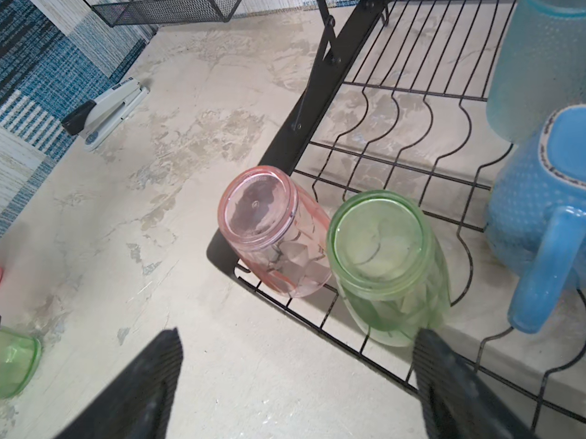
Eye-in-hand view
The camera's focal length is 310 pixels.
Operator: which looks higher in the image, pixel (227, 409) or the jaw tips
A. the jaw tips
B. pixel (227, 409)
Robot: A.
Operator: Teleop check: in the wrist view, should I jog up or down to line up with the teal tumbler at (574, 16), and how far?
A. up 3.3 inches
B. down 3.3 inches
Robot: A.
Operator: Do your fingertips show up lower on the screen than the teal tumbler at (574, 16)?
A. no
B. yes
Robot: B.
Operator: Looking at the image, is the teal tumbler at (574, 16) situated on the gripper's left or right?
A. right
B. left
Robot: A.
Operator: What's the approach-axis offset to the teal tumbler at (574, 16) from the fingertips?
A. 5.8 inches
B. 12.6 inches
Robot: A.
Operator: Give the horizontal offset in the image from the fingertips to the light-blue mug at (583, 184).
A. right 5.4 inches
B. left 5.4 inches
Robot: A.
